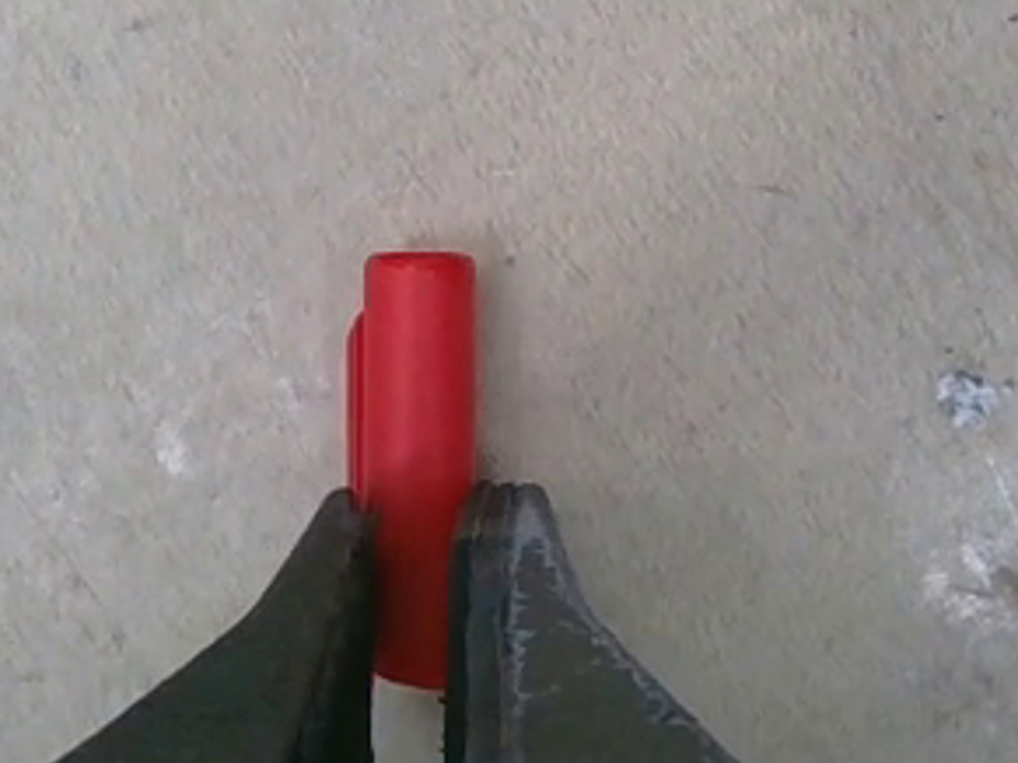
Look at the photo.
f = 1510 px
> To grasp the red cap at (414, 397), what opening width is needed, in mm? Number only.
13
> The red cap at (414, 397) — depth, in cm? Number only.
14.4
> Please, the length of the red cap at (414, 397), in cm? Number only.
4.1
